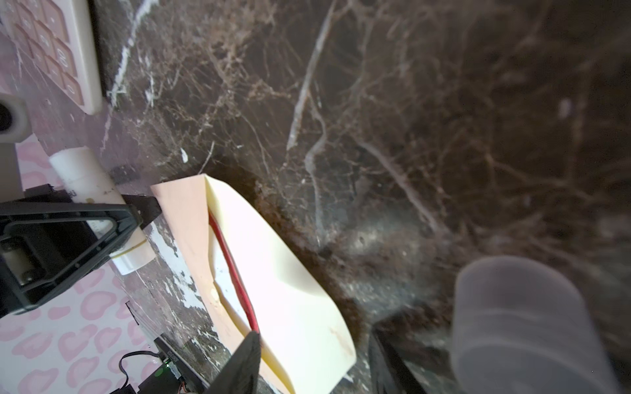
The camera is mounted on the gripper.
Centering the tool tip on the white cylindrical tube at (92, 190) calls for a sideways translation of 6.1 inches left.
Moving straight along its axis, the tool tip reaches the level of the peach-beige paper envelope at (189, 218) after 2.9 inches.
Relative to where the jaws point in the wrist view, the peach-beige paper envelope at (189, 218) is 0.2 inches up.
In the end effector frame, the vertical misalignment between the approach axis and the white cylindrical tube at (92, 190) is 0.8 inches up.
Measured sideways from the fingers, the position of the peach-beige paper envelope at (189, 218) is 3.4 inches left.
